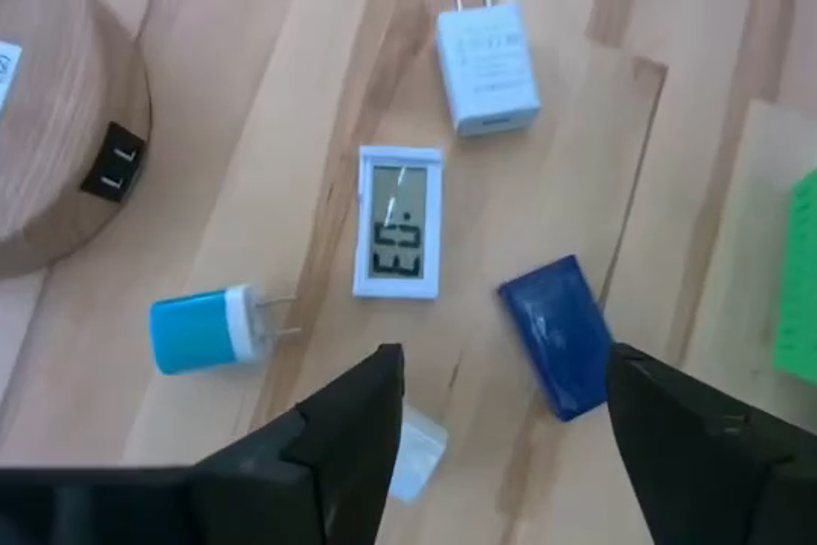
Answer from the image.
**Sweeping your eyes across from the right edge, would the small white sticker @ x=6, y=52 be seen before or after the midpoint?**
after

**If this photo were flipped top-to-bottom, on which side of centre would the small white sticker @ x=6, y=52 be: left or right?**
left

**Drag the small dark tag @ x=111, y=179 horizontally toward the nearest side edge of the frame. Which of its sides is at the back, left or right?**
right

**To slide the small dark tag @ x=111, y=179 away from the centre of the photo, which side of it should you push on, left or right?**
right

